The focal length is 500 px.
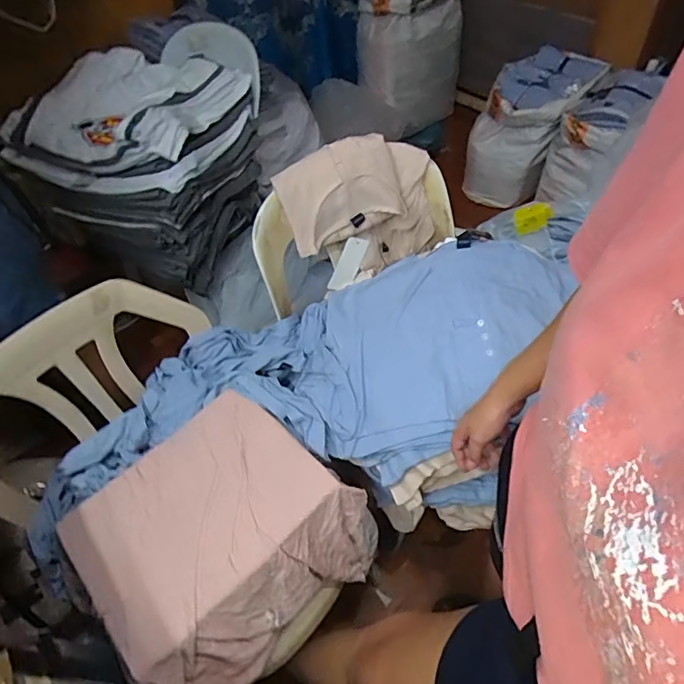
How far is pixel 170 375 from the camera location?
916 mm

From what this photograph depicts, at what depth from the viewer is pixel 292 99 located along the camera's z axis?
1.742 meters

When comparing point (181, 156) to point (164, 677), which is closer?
point (164, 677)

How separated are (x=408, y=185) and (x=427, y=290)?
8.50 inches

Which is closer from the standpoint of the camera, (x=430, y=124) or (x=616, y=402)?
(x=616, y=402)

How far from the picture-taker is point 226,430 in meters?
0.802

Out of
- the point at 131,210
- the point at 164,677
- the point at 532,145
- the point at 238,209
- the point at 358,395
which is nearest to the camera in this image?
the point at 164,677

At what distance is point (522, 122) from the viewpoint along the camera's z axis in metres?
1.797

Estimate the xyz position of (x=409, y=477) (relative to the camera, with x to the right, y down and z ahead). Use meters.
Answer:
(0.104, 0.210, 0.783)

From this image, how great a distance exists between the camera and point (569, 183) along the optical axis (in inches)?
67.46

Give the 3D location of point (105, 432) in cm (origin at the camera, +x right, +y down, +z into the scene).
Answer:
(-39.6, 15.2, 84.1)

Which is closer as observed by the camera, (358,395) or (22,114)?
(358,395)

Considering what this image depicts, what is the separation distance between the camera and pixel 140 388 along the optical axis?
88.5 cm

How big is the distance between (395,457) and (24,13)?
142.8cm

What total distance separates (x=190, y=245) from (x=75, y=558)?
0.766 meters

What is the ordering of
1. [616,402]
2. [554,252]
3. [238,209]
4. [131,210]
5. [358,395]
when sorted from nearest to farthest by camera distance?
[616,402] < [358,395] < [554,252] < [131,210] < [238,209]

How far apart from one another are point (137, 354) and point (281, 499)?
3.624 ft

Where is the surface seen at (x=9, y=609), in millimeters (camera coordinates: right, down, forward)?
(-758, 610, 1151)

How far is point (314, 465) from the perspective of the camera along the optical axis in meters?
0.759

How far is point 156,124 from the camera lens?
1.124 metres

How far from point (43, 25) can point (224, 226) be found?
0.725 meters

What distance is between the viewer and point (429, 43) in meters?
2.065

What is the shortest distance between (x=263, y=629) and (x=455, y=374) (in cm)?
45.7
